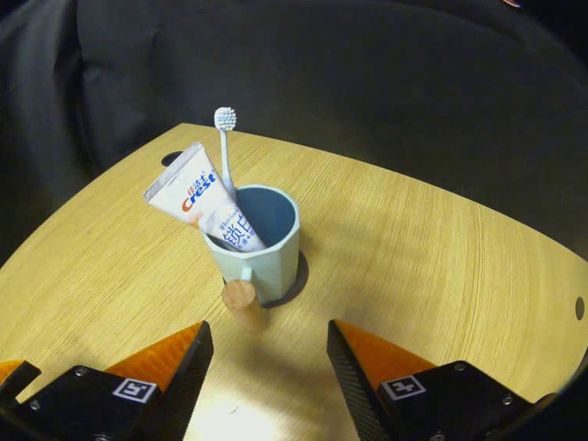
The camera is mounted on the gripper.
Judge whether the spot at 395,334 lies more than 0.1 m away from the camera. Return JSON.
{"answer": true}
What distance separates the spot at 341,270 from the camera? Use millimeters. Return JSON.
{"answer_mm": 244}
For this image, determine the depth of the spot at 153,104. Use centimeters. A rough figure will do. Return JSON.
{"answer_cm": 46}
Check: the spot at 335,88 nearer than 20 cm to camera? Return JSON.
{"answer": false}
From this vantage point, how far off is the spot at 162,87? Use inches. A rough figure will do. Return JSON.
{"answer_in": 16}
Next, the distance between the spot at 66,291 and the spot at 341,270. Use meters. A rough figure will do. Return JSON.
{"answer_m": 0.35}
